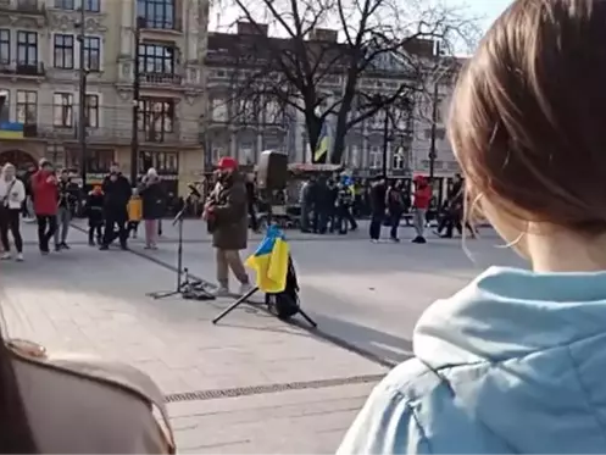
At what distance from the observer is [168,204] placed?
3065 cm

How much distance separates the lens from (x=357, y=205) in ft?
97.4

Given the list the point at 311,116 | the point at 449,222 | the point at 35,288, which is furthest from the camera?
the point at 311,116

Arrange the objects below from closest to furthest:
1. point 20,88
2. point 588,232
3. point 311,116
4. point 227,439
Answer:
point 588,232 → point 227,439 → point 311,116 → point 20,88

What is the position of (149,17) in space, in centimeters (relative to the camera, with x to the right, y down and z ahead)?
(-939, -1282, 4767)

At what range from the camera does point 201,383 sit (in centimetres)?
551

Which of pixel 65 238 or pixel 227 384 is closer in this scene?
pixel 227 384

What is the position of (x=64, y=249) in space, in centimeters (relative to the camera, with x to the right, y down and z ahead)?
(-444, 41, 1445)

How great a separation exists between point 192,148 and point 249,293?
134ft

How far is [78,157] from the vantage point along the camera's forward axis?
4574 cm

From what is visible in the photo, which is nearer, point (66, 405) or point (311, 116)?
point (66, 405)

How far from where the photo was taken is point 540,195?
0.92 metres

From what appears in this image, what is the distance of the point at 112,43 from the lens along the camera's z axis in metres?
47.0

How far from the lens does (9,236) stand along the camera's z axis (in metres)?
13.9

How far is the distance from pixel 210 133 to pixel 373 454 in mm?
52610

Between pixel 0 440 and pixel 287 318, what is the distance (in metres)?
7.15

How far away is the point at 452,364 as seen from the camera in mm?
888

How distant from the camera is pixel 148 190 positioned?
48.7ft

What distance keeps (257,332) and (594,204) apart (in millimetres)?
6535

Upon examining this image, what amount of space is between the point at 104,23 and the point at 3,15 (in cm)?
579

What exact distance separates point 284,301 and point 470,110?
708 cm

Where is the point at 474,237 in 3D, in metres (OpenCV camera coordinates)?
(0.32, 0.02, 1.47)

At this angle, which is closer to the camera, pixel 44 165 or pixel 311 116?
pixel 44 165
